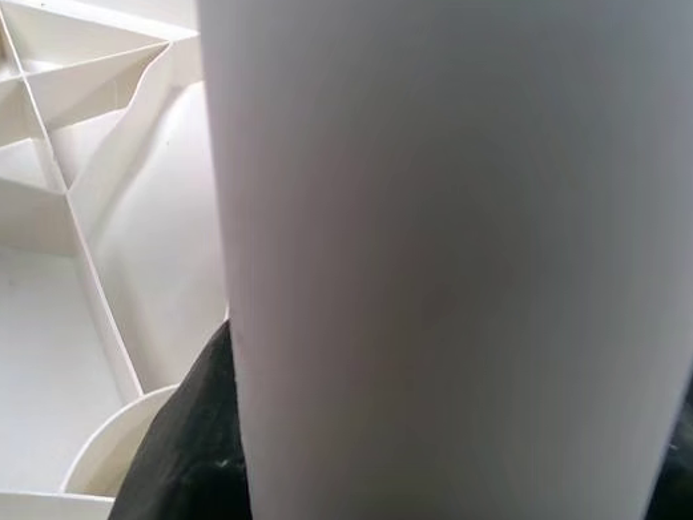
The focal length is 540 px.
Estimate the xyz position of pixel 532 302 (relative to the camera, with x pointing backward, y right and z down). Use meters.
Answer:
(-0.048, 0.017, 0.004)

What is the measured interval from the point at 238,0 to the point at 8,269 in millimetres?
219

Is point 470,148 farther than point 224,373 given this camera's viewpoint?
No

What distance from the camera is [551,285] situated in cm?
4.8

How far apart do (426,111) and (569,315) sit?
0.075 ft

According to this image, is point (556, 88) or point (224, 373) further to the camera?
point (224, 373)

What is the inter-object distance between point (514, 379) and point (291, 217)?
0.026m

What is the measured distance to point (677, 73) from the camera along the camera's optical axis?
44 millimetres

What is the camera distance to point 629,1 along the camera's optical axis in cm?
4.1

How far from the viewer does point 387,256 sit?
0.049m

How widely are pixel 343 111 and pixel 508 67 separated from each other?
0.014 metres

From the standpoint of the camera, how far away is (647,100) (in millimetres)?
44

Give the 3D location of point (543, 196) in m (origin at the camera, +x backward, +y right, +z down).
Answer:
(-0.045, 0.017, -0.005)

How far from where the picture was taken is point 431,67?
0.142 ft

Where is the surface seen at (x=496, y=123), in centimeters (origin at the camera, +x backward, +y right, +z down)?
(-4.4, 1.2, -1.1)

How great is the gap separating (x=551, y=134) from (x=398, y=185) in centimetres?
1.3

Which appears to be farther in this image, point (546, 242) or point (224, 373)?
point (224, 373)

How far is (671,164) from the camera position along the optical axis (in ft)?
0.155

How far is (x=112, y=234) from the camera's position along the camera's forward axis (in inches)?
10.12

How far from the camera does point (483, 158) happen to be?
44 millimetres
